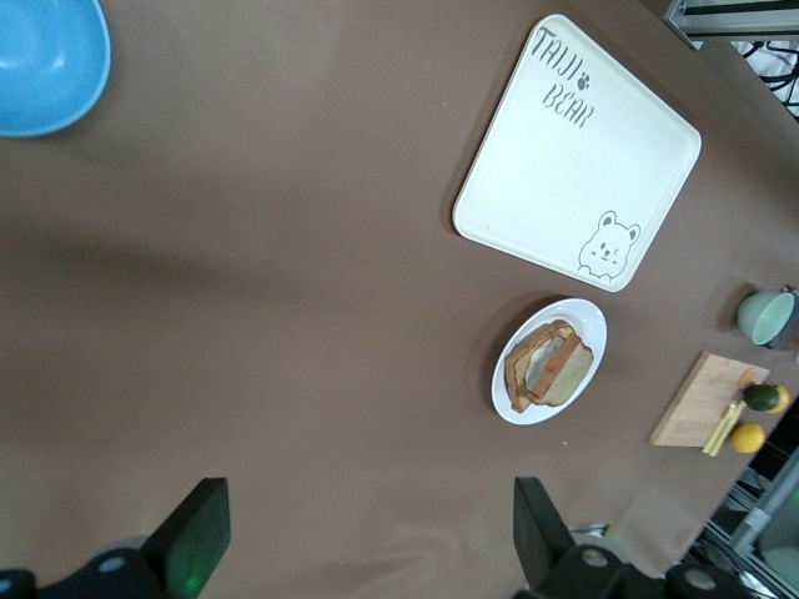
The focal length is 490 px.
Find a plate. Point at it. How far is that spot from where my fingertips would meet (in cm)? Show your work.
Where the fingertips would meet: at (373, 487), depth: about 16.4 cm
Plate: at (578, 312), depth: about 73.6 cm
Ahead = object depth - fingertip depth = 73.6 - 16.4 = 57.2 cm
Right of the fingertips: about 27.7 cm
Down from the fingertips: about -5.1 cm
Straight-line distance = sqrt(ahead^2 + right^2 + down^2) = sqrt(57.2^2 + 27.7^2 + (-5.1)^2) = 63.8 cm
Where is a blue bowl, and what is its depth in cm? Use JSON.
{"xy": [54, 40], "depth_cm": 34.6}
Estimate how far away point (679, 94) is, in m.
0.671
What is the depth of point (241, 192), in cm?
46.2
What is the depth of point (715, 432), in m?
1.198
